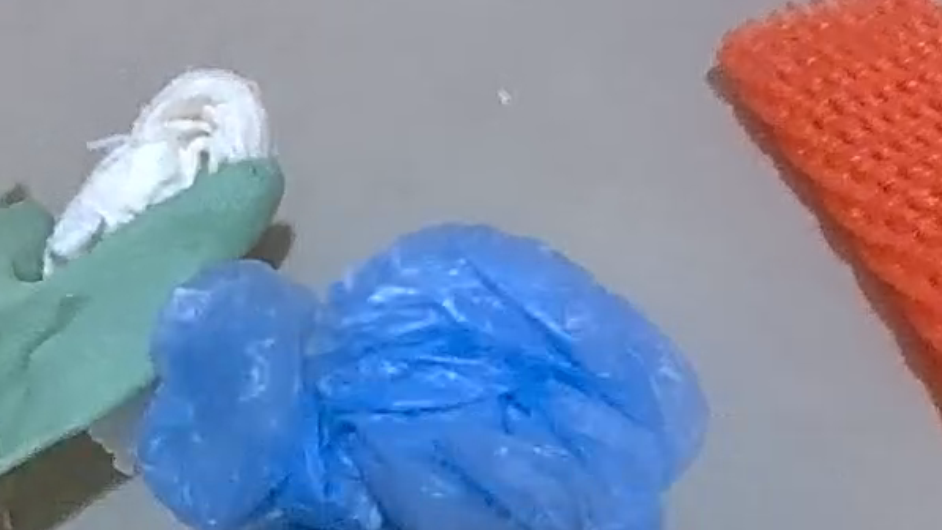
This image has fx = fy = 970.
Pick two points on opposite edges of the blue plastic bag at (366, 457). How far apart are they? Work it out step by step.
Physical span ≈ 7.5 cm
Edges: (188, 521), (676, 348)
Apparent span = √((676 − 188)² + (521 − 348)²) = 518 px
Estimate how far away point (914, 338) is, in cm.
20.3
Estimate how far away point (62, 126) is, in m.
0.293
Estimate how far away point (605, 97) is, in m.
0.261
